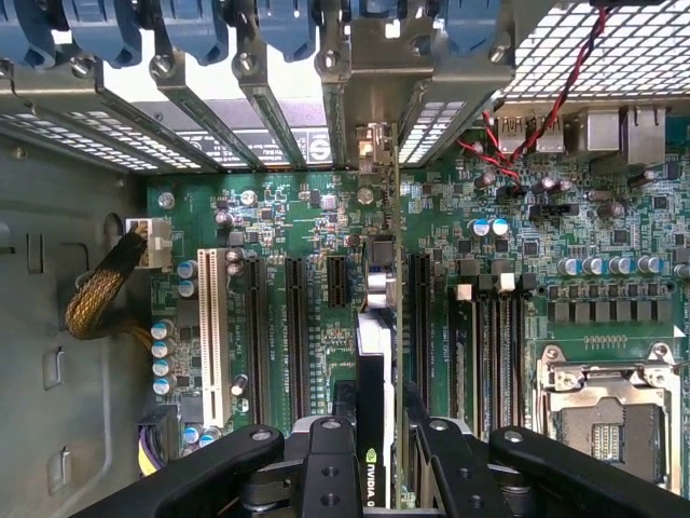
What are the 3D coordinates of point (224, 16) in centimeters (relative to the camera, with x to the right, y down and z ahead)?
(-2.7, -5.5, 9.4)

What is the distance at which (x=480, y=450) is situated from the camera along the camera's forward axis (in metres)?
0.108

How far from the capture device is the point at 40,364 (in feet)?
0.485

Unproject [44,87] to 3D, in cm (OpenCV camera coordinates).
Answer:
(-7.4, -4.3, 10.3)

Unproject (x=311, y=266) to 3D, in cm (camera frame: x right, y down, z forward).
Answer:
(-1.7, 0.1, 21.2)

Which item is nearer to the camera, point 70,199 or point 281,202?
point 70,199

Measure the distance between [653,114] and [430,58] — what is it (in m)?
0.139

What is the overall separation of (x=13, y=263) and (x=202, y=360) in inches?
3.43

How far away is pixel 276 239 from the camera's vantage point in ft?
0.693

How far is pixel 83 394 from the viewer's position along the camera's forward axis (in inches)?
6.73

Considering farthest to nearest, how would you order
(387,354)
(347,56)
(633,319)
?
(633,319), (387,354), (347,56)

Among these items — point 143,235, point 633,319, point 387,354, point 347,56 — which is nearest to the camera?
point 347,56

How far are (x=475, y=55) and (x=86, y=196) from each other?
0.159 meters

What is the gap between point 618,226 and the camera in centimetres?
21.2

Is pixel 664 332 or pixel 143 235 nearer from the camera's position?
pixel 143 235

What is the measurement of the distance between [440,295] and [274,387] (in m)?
0.095

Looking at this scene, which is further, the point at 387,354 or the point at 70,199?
the point at 70,199

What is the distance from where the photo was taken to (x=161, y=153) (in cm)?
17.0

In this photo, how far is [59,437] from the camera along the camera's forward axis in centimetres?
15.7

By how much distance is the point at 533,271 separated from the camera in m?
0.213

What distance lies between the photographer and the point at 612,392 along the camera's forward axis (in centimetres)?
21.1

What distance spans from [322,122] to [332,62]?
0.038 metres

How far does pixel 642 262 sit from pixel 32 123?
0.846 feet
